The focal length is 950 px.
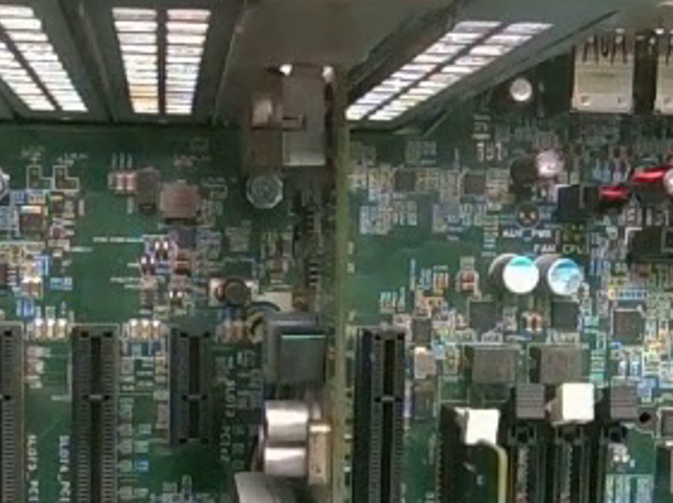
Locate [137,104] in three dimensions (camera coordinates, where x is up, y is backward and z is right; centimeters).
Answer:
(2.7, -17.5, -3.7)

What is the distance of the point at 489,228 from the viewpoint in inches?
8.44

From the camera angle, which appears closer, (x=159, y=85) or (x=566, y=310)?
(x=159, y=85)

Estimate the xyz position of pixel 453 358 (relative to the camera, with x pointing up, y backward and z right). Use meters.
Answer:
(-0.024, -0.213, 0.026)

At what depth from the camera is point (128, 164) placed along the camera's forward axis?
20.1cm

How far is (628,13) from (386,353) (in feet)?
0.348

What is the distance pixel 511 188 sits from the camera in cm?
21.5

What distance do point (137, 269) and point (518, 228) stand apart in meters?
0.085

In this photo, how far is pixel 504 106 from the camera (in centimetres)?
21.3

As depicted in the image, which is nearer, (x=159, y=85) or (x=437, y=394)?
(x=159, y=85)

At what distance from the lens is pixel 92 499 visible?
198 millimetres

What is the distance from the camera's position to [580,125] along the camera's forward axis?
217 millimetres

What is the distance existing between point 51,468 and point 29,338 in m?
0.028

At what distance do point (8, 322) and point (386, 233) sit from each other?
0.084m

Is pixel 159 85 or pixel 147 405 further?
pixel 147 405

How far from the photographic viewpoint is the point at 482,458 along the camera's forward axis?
0.192 meters

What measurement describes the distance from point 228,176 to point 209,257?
1.8cm

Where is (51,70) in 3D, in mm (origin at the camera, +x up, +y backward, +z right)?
(28, -144, -44)

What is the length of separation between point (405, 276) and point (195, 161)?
0.053 metres

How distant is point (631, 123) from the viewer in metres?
0.219

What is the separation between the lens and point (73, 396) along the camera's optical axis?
19.7 cm
